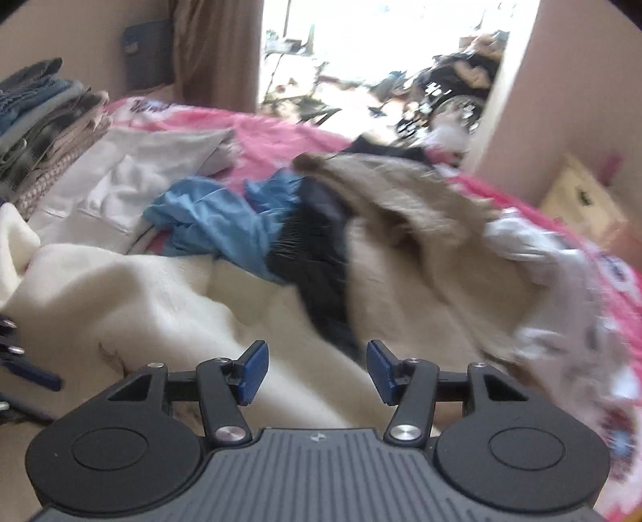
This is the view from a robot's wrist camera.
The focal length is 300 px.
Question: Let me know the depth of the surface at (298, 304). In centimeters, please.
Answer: 25.4 cm

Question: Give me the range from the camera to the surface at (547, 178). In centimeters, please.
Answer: 110.7 cm

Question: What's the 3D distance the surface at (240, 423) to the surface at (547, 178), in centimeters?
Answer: 160.7 cm

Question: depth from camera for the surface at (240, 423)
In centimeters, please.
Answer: 6.4 cm

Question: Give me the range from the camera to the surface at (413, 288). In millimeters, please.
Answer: 265 mm

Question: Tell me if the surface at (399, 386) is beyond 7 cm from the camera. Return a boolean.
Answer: true

